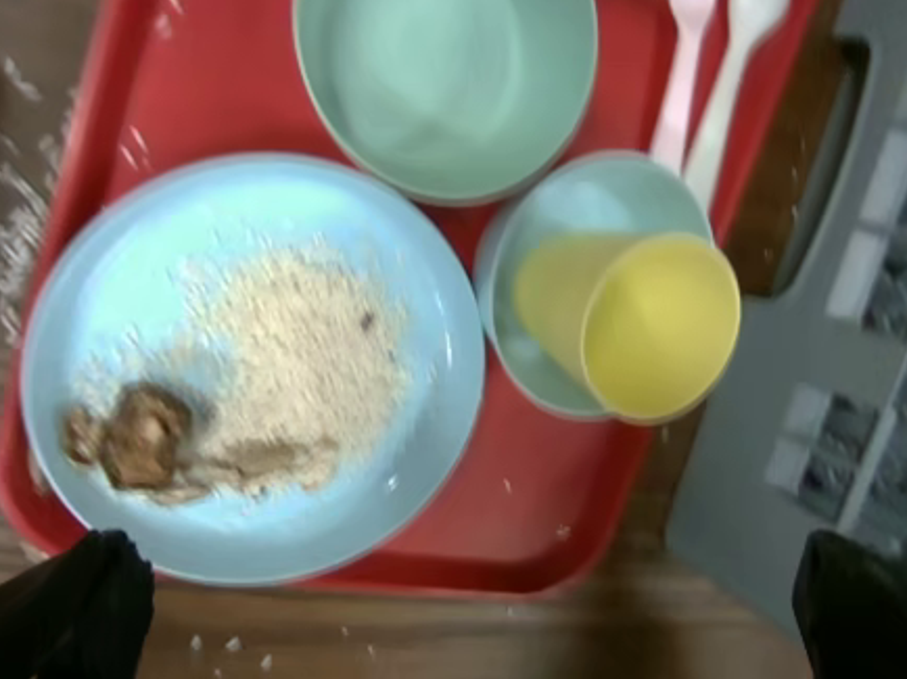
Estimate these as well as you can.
The horizontal and vertical correction to target the red tray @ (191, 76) is 11.0 cm left and 4.4 cm up.
Projected onto the approach axis, the distance from the fingertips to the light blue bowl @ (233, 205) comes to 19.5 cm.
Compared with the jaws, the light blue bowl @ (233, 205) is off to the left.
The forward distance from the fingertips along the gripper's pointing direction to the red tray is 20.7 cm.
